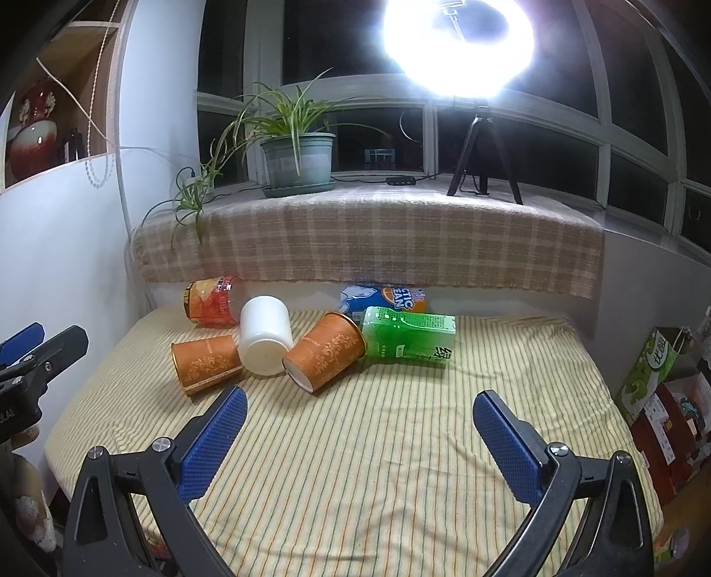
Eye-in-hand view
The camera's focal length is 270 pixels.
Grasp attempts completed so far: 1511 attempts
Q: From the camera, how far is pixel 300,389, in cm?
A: ~31.9 centimetres
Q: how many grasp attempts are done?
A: 1511 attempts
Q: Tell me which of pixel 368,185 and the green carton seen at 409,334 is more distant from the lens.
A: Pixel 368,185
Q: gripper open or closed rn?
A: It's open, with the two blue-padded jaws spread well apart.
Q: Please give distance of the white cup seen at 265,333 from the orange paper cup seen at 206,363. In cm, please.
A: ~8.5 centimetres
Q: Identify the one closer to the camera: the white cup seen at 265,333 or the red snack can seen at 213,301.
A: The white cup
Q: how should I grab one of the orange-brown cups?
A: Close gently around its sides with light force, since it looks like paper and could crush.
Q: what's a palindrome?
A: It's a word or phrase that reads the same forwards and backwards, like "level".
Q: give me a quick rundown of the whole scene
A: A striped cloth covers a surface with several containers lying on it, including orange-brown cups, a white container and a green package. Behind it is a cloth-covered ledge with a potted plant and a lit ring light on a tripod, in front of dark windows. Gripper jaws show in the foreground.
